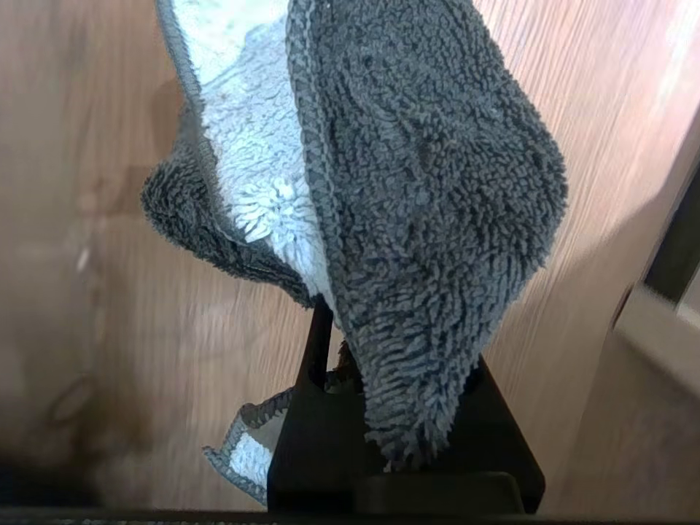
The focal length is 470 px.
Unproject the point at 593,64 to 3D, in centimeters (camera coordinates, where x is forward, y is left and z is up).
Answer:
(42.8, -22.2, 18.0)

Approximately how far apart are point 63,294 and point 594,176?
52.4cm

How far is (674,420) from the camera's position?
518mm

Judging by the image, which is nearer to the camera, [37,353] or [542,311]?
[37,353]

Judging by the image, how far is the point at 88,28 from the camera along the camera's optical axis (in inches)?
13.33

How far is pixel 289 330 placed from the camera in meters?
0.49

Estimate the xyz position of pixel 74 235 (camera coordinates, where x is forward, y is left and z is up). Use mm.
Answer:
(397, 237, 23)

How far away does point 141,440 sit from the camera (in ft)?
1.65

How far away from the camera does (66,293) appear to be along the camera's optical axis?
41.6 centimetres

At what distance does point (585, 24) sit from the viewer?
0.41 m

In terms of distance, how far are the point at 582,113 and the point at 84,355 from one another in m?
0.53

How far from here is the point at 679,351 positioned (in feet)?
1.66

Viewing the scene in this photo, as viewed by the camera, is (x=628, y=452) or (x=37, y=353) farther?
(x=628, y=452)

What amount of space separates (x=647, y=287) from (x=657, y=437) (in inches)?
6.81

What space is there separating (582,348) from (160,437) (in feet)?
1.69

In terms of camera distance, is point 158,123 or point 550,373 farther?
point 550,373

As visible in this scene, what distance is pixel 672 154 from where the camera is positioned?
1.592ft
